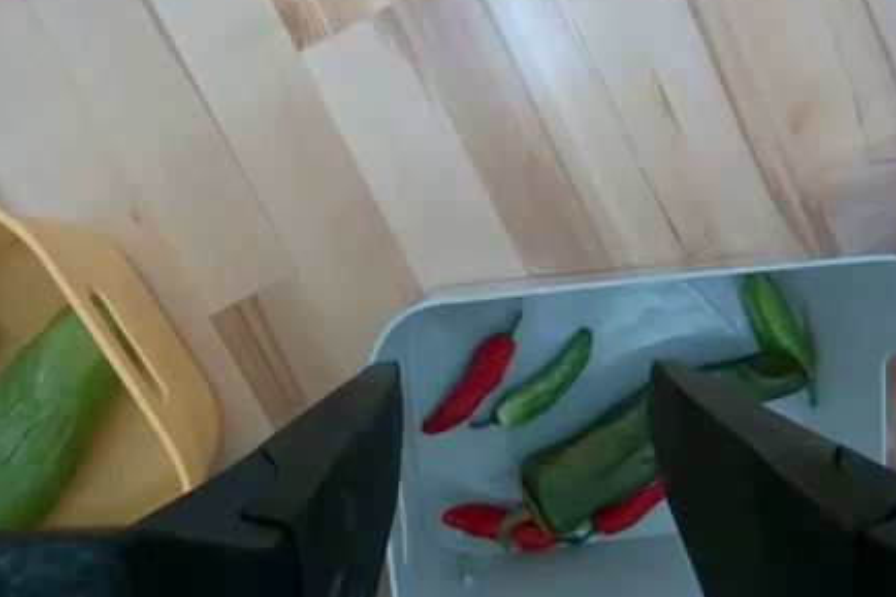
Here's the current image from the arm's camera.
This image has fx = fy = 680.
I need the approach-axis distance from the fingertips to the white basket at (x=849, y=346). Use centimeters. 14.5 cm
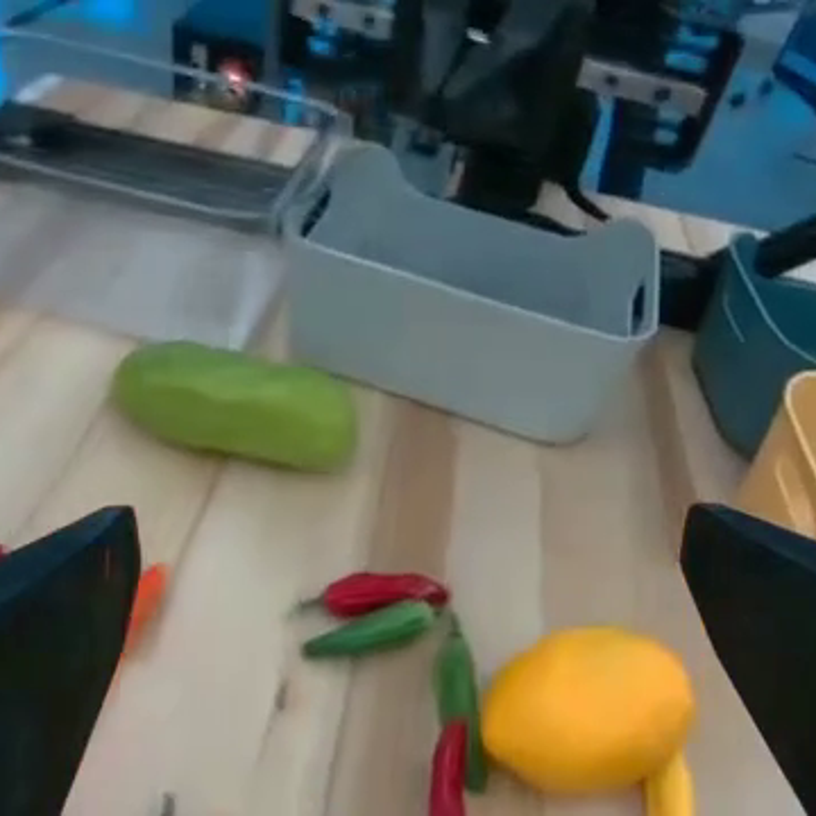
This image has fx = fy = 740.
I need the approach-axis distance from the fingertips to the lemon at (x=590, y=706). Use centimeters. 10.0 cm
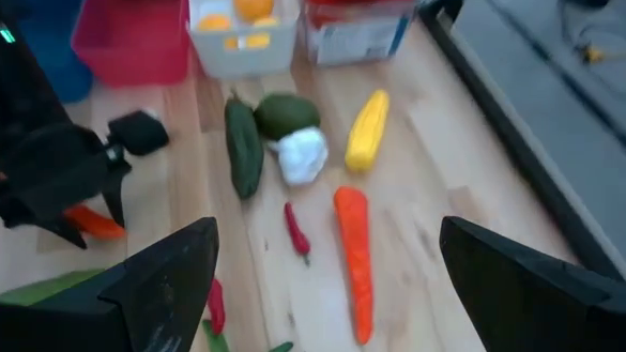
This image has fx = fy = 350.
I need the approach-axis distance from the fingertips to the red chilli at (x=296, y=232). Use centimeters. 21.5 cm
